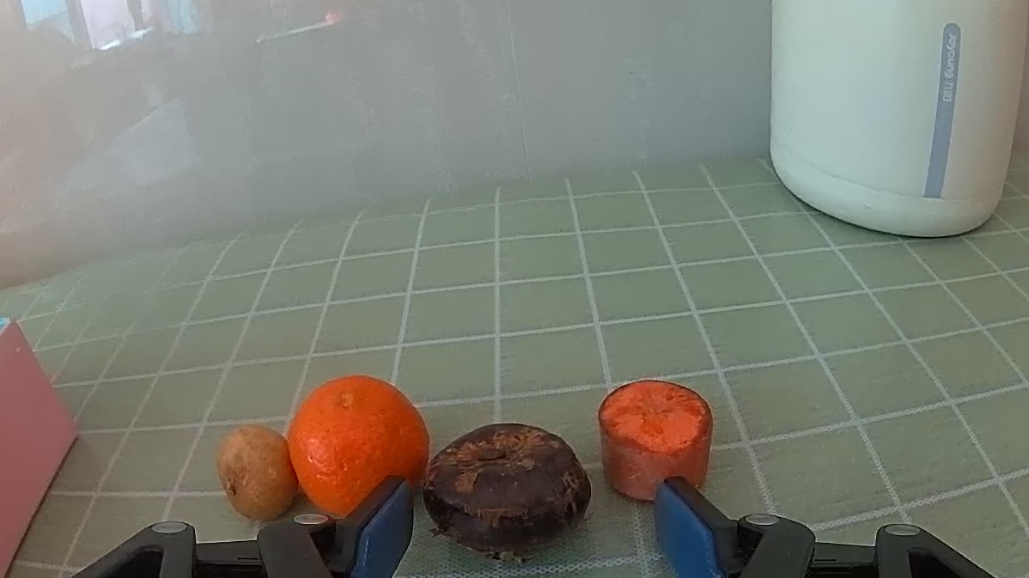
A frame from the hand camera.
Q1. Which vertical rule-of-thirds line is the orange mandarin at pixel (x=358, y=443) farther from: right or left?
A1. Right.

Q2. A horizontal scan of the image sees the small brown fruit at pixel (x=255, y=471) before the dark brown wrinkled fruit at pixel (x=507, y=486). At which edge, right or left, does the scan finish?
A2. Right.

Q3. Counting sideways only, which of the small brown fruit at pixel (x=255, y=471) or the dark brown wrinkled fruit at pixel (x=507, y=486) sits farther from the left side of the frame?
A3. The dark brown wrinkled fruit.

